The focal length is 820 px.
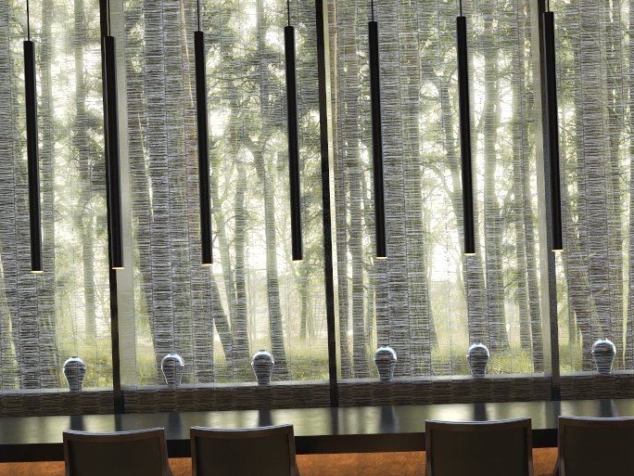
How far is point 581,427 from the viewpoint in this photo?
11.1 ft

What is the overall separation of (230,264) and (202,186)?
1309 mm

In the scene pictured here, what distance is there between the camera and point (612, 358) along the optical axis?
5377 mm

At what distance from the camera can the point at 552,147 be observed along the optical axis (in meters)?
4.31

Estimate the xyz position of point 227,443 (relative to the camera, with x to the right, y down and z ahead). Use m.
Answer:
(-0.39, 0.90, 3.58)

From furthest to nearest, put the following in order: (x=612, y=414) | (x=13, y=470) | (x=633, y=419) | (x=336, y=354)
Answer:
(x=336, y=354)
(x=13, y=470)
(x=612, y=414)
(x=633, y=419)

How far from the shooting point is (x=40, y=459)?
13.6ft

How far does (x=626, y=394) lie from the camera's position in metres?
5.35

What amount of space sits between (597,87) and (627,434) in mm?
16212

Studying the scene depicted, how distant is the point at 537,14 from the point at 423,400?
273 centimetres

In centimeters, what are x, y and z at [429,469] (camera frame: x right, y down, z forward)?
(49, 100, 349)

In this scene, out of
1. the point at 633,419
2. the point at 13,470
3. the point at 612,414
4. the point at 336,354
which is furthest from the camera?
the point at 336,354

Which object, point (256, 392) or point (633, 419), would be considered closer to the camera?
point (633, 419)

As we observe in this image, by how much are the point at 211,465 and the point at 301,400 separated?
2.02 m

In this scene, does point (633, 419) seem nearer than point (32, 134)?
Yes

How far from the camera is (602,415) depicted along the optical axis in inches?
165

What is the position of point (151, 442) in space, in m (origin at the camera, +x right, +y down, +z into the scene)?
(-0.73, 0.91, 3.64)

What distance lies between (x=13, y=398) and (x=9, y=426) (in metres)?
1.07

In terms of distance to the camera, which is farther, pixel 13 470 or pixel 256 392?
pixel 256 392

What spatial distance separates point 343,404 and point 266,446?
206 cm

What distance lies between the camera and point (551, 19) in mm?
4354

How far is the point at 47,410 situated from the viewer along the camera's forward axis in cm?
581

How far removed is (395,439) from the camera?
3939 millimetres
